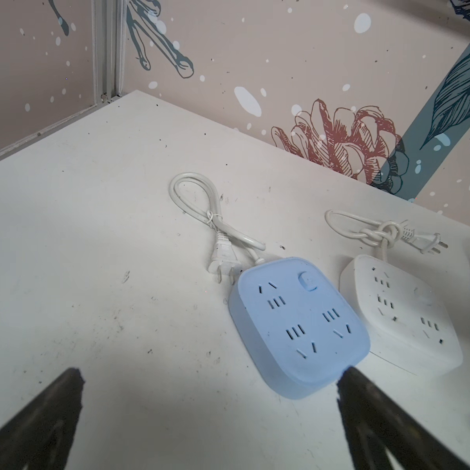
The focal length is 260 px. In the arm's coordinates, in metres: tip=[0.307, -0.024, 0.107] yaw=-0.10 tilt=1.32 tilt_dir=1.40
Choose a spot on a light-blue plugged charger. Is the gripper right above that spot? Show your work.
Light-blue plugged charger: pixel (302, 331)
Going straight down, the gripper lands at: (161, 448)
Offset right in the image ~ 0.096 m
Offset up in the image ~ 0.066 m
Image right, in the arm's axes = (cos(yaw), sin(yaw)) = (cos(-0.10), sin(-0.10)) = (0.995, -0.100)
Image up, in the arm's axes = (-sin(yaw), cos(yaw)) = (0.100, 0.995)
Move = offset right * image right + offset up * image up = 0.096 * (0.995, -0.100) + 0.066 * (0.100, 0.995) = (0.102, 0.056) m
New position = tip + move = (0.307, -0.024) + (0.102, 0.056) = (0.409, 0.032) m
Distance to move = sqrt(0.102**2 + 0.056**2) = 0.116 m
Lined up (within 0.02 m)? 0.116 >= 0.02, so no
